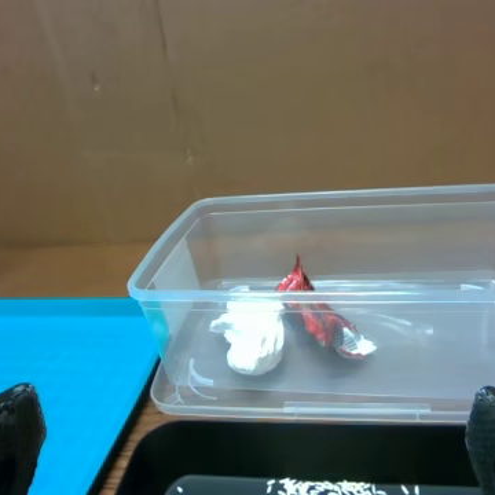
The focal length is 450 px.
Input: With 89 mm more along my pointing direction, would I still be short of the black tray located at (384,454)? (yes/no)
Output: Yes.
Input: Before grasping the black tray, what lateral and vertical alignment move is needed (millimeters)? A rough figure will do.
Output: Jog 78 mm right and 153 mm down.
